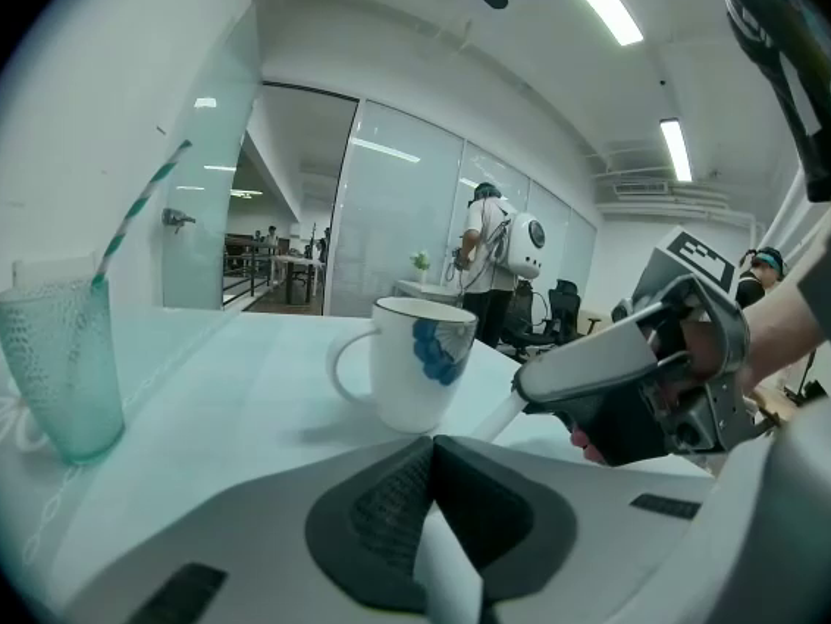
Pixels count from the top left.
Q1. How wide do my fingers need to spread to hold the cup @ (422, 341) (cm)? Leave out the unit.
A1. 8.3

